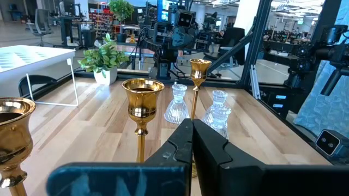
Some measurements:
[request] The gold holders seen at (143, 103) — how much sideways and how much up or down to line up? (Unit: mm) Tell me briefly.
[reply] Just 36 mm to the left and 4 mm up.
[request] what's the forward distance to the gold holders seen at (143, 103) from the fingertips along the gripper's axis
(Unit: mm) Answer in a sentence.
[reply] It's 35 mm.
